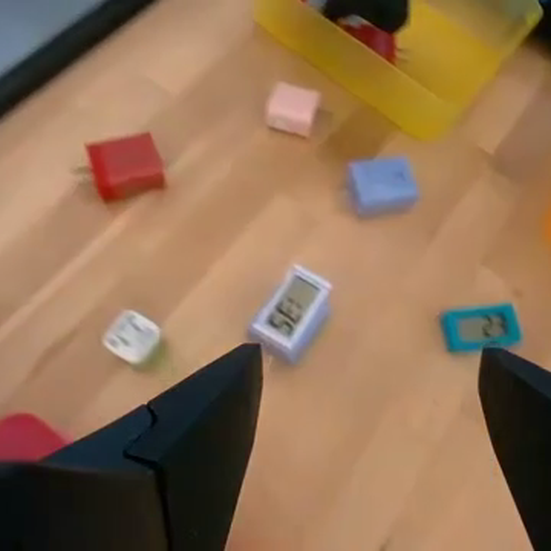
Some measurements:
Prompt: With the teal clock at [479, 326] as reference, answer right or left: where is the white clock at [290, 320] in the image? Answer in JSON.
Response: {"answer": "left"}

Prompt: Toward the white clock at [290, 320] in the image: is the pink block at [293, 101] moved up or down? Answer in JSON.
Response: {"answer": "down"}

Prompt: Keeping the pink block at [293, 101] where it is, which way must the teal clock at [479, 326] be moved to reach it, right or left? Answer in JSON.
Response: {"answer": "left"}

